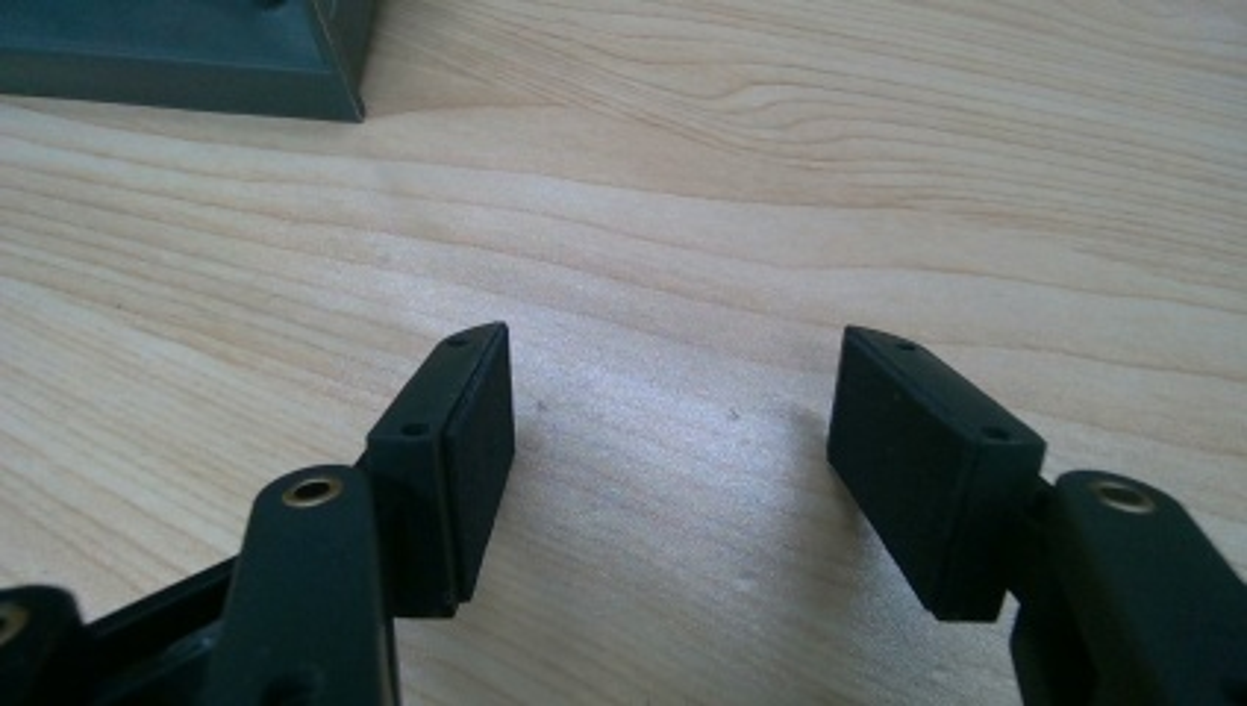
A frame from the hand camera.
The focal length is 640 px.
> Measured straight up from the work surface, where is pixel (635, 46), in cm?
Relative to the work surface, the height of pixel (635, 46) is 0.0 centimeters.
